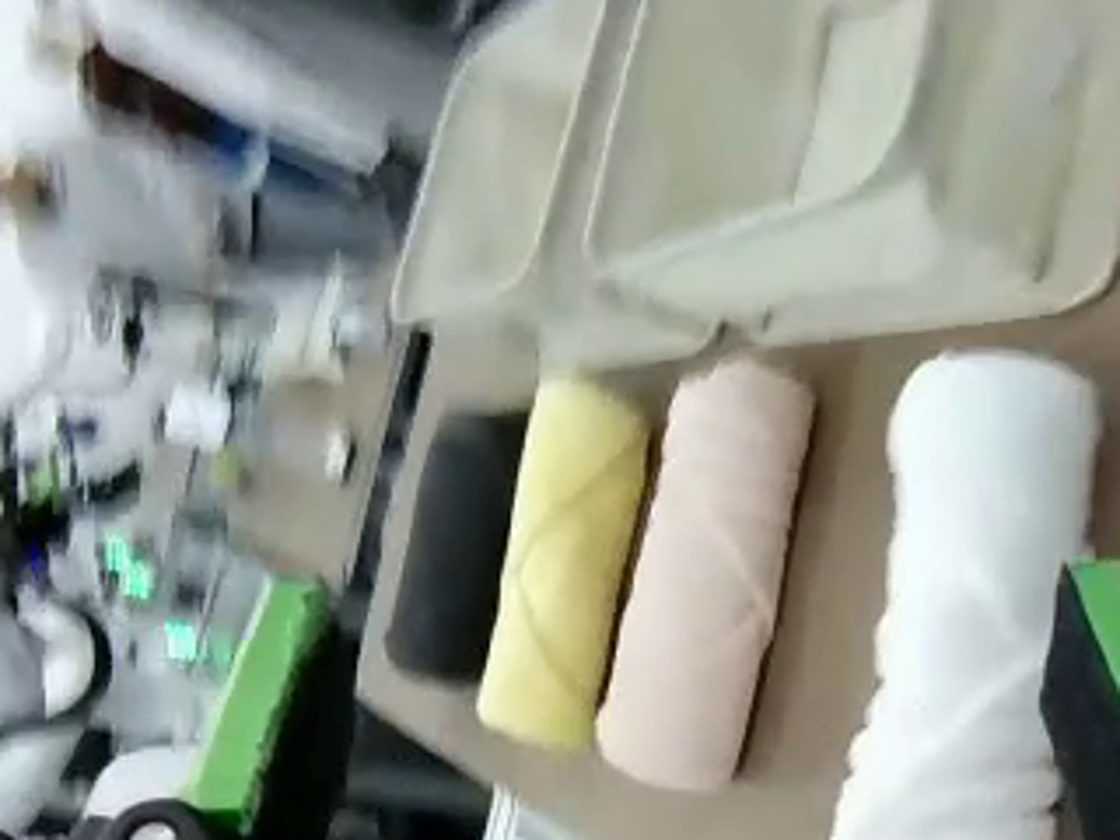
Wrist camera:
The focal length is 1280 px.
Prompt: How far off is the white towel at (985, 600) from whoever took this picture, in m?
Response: 0.434 m.

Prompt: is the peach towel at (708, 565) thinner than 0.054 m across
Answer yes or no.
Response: No.

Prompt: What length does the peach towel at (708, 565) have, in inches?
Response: 8.6 in.

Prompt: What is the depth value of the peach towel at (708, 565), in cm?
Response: 61.6 cm.

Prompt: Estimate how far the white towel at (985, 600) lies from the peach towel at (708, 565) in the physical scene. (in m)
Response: 0.209 m.

